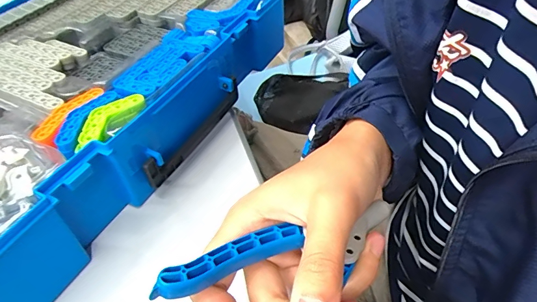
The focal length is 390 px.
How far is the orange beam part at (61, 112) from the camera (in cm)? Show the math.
Endpoints: (93, 86), (42, 144)
Real size: about 5.4 cm
Size in pixels = sqrt((93 - 42)^2 + (144 - 86)^2) = 77 px
Depth = focal length * real size / size in pixels = 390 * 5.4 / 77 = 27.4 cm
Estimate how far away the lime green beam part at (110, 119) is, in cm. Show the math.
Endpoints: (74, 150), (143, 95)
Real size: about 6.1 cm
Size in pixels = sqrt((143 - 74)^2 + (150 - 95)^2) = 88 px
Depth = focal length * real size / size in pixels = 390 * 6.1 / 88 = 27.0 cm
